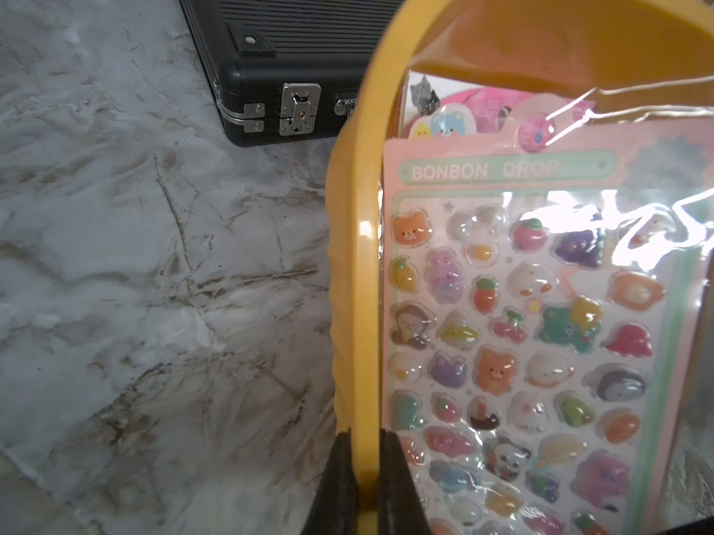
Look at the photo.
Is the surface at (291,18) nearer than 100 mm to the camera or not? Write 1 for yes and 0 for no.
0
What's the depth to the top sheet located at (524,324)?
~103 mm
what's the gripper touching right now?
it's gripping the edge of a container.
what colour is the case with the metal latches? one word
black
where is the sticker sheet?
inside the container
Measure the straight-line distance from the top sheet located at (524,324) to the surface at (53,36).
~360 mm
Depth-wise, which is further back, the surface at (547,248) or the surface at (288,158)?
the surface at (288,158)
